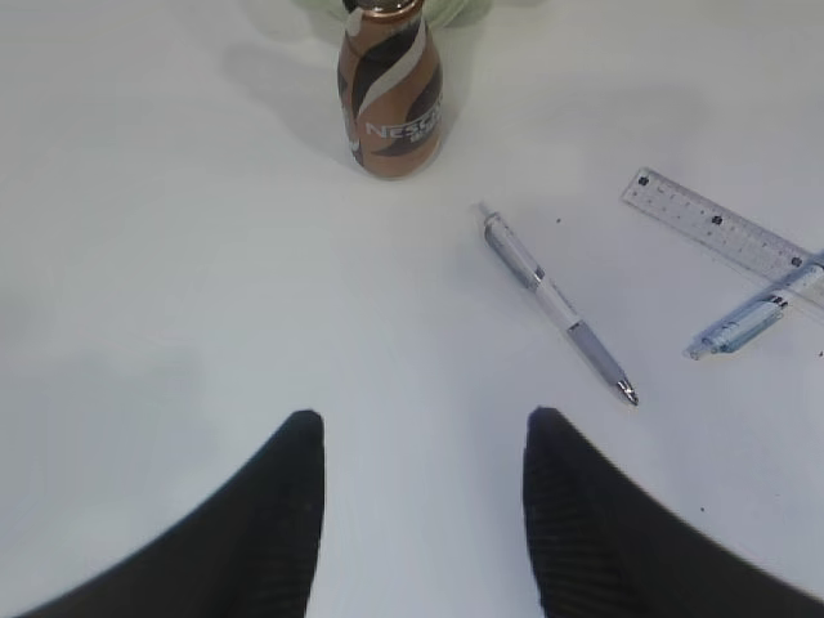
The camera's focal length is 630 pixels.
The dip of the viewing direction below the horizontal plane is 75°.
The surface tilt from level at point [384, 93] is 79°.
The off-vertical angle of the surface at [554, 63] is 90°.
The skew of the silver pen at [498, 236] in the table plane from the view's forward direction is 33°.
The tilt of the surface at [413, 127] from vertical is 3°.
